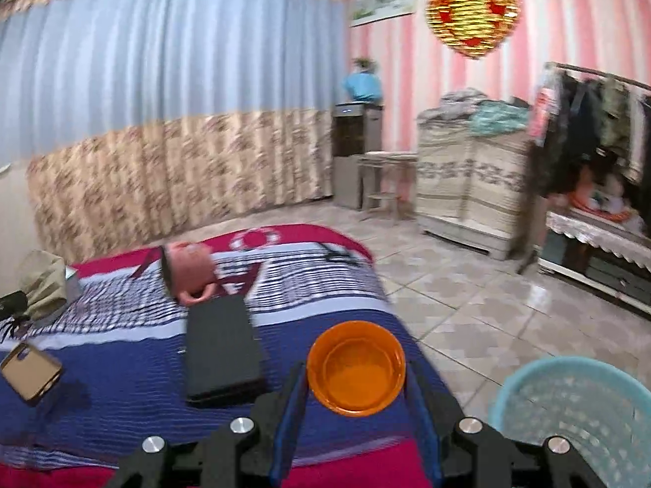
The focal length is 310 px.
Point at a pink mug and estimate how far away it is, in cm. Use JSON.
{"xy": [188, 276], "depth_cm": 35.7}
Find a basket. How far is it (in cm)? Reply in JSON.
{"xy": [596, 434], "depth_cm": 26.9}
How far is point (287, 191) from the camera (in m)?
2.78
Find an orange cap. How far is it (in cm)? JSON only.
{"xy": [356, 367], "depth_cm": 12.2}
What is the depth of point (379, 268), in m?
1.67
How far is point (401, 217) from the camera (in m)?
2.57
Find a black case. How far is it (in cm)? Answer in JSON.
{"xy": [222, 350], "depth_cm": 26.9}
